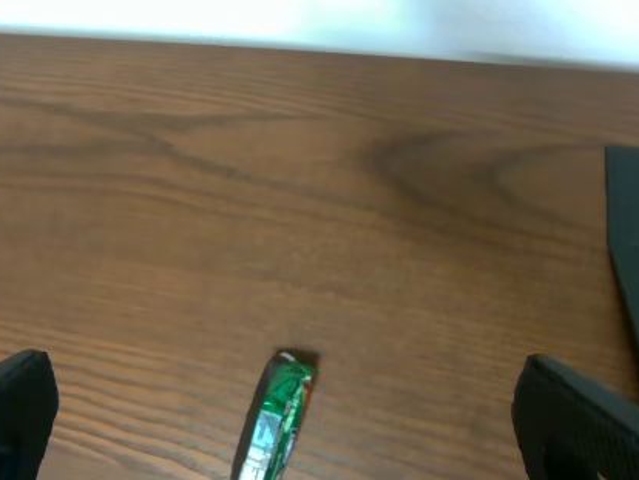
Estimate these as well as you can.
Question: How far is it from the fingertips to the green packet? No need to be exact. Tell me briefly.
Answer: roughly 10 in

